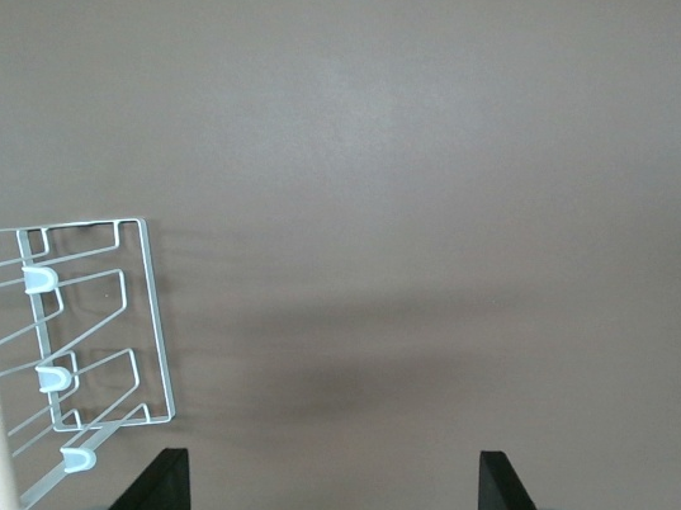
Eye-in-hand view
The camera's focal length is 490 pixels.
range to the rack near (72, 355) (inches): 21.7
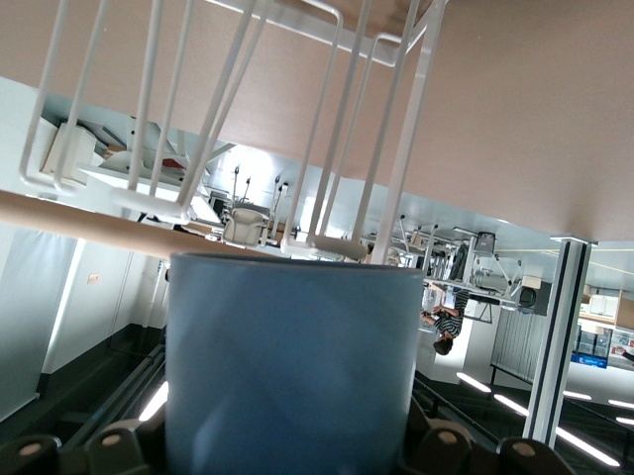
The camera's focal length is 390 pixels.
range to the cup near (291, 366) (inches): 3.6
